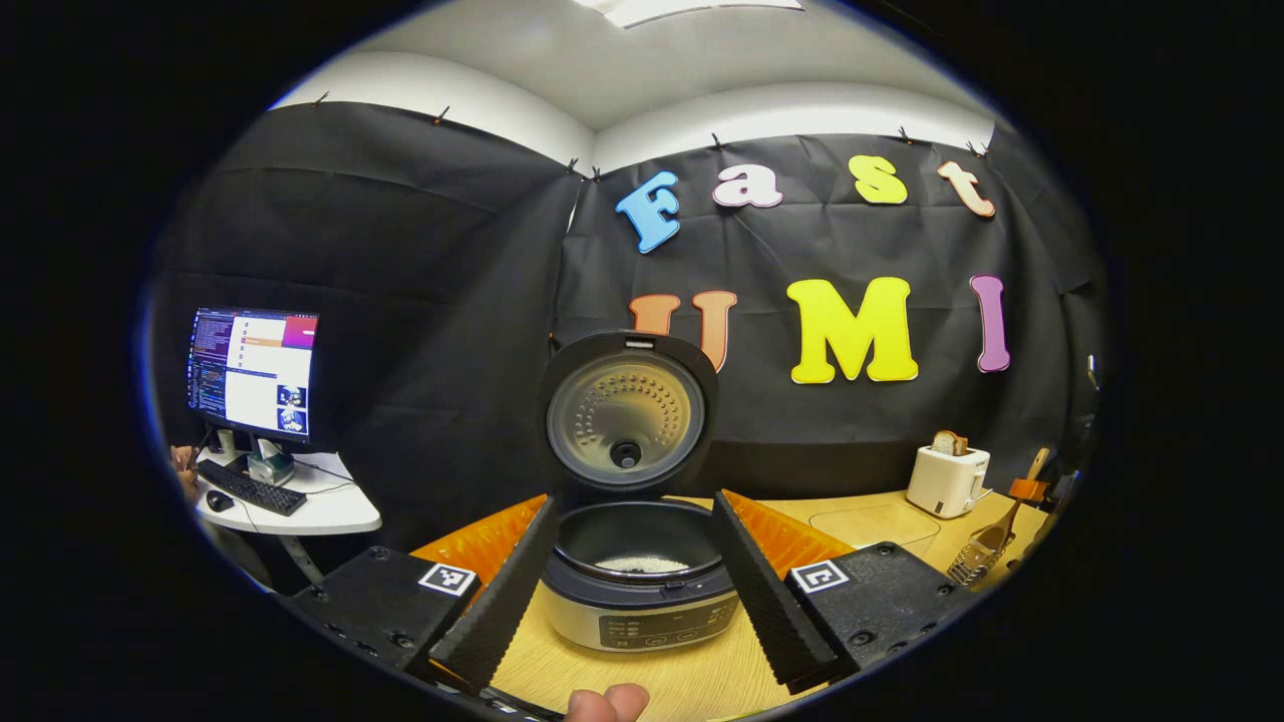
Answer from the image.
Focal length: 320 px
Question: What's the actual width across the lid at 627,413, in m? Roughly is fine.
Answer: ~0.21 m

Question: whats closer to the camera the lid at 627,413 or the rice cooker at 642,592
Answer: the rice cooker

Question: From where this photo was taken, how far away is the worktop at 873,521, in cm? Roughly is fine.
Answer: ~44 cm

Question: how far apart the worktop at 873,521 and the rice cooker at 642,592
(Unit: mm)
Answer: ~583 mm

